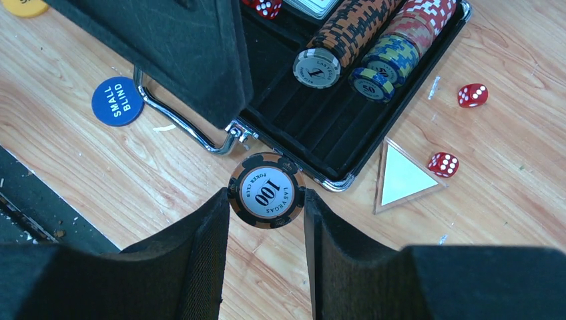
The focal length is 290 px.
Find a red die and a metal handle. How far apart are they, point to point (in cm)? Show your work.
Red die: at (442, 165), depth: about 24.4 cm
Metal handle: at (165, 110), depth: about 25.5 cm
Difference across the image: about 24.6 cm
Depth difference = 25.5 - 24.4 = 1.1 cm
Total distance = sqrt(difference across the image^2 + depth difference^2) = sqrt(24.6^2 + 1.1^2) = 24.6 cm
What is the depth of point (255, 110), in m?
0.222
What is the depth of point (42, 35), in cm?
27.5
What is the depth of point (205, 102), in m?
0.095
